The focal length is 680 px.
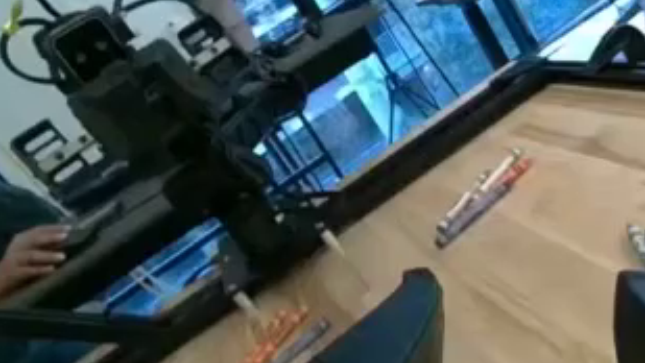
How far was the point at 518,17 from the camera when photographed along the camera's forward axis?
11.862 feet

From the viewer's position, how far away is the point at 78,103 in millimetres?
535

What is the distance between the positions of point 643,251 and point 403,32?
3.14m

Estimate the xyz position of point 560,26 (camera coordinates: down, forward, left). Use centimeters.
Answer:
(-88.5, 365.0, -134.0)

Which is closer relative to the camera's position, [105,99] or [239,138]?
[105,99]

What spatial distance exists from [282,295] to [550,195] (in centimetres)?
29.4

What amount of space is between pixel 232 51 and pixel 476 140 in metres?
0.29

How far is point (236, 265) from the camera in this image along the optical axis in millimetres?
769

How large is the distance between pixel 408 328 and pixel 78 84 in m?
0.55

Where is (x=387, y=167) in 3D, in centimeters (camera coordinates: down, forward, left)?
(-1.6, 79.7, -7.8)

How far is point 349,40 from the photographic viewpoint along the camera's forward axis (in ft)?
3.71

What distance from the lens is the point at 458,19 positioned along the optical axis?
3378mm

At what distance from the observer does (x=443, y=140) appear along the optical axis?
2.491 ft

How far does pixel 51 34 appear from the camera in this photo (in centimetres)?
57.3

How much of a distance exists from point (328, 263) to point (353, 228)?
60mm

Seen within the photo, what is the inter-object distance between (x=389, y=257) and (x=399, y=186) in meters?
0.16

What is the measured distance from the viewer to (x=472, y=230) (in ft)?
1.83

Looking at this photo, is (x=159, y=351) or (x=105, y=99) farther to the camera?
(x=159, y=351)

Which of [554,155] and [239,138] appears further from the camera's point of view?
[239,138]

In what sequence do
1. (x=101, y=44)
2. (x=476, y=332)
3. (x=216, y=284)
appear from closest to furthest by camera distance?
(x=476, y=332) → (x=101, y=44) → (x=216, y=284)

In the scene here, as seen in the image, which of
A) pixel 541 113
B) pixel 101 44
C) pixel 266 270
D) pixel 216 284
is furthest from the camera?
pixel 216 284

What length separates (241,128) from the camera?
77.8cm

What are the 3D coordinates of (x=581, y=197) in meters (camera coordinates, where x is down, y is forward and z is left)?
(0.012, 0.490, -0.197)
